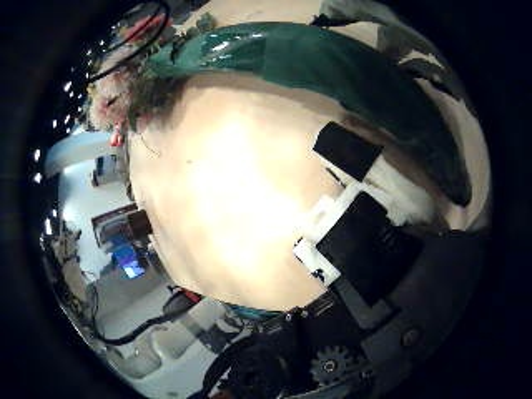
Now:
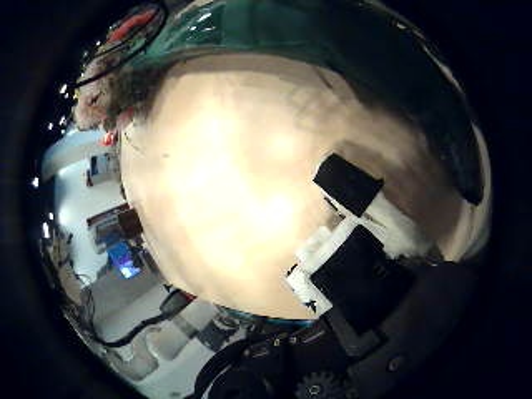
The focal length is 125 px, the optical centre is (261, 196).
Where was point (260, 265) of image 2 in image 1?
[271, 259]
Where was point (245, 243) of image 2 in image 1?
[258, 240]
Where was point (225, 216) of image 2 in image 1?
[242, 217]
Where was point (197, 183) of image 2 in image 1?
[217, 188]
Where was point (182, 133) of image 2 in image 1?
[203, 143]
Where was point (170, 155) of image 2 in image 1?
[192, 161]
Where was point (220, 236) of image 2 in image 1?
[236, 234]
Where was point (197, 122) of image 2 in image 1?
[218, 135]
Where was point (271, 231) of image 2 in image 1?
[282, 229]
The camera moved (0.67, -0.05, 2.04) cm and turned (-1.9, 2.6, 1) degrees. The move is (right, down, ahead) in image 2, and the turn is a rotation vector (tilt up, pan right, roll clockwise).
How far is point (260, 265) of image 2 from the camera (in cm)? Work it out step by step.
Match in image 1: (271, 259)
Lens distortion: small
With the camera's turn undone = (271, 259) rotated by (1.9, -2.6, -1) degrees = (266, 254)
Disparity in y = 254 - 265 = -11 px
Pixels from centre = 254 - 196 = 58 px
Depth = (focal length * move down - pixels from centre * move ahead) / disparity = (125 * (-0.05) - 58 * 2.04) / (-11) = (-6.25 - 118.32) / (-11) = -124.57 / (-11) = 11.3 cm
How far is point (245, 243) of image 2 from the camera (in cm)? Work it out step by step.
Match in image 1: (258, 240)
Lens distortion: small
With the camera's turn undone = (258, 240) rotated by (1.9, -2.6, -1) degrees = (253, 236)
Disparity in x = 253 - 245 = 8 px, too small to triangulate
Depth by eye ~ 10.4 cm
